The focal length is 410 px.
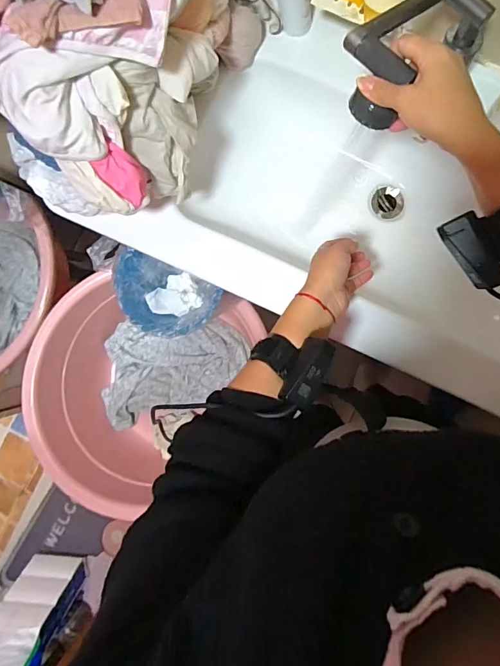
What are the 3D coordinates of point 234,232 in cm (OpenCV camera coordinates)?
(-2.0, -18.0, 69.2)

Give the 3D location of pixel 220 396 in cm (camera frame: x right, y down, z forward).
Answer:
(-2.3, 5.7, 43.5)

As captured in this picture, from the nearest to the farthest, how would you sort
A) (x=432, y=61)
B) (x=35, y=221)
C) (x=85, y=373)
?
(x=432, y=61) → (x=35, y=221) → (x=85, y=373)

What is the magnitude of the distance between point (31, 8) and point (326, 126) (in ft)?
1.41

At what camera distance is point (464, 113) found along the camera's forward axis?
303 millimetres

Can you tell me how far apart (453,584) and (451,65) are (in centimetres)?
36.7

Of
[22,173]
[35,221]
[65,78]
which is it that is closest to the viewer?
[65,78]

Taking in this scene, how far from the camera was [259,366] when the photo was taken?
1.458 feet

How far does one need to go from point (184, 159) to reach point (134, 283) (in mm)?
265

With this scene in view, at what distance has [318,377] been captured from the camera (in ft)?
1.35

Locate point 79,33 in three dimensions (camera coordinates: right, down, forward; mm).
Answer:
(-164, -298, 389)

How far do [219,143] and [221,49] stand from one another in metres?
0.14

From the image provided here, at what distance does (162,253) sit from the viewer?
2.016ft

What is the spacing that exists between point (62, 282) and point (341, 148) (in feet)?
2.12

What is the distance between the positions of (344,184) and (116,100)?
1.295 feet

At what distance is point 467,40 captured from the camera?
42.7 cm

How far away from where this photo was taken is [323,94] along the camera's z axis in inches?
24.03

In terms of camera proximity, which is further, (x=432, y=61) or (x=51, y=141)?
(x=51, y=141)

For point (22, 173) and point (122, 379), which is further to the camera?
point (122, 379)

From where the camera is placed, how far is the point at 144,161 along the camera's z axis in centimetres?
52.1

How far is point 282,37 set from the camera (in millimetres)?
572

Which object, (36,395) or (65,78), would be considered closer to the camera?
(65,78)

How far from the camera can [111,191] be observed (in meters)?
0.50
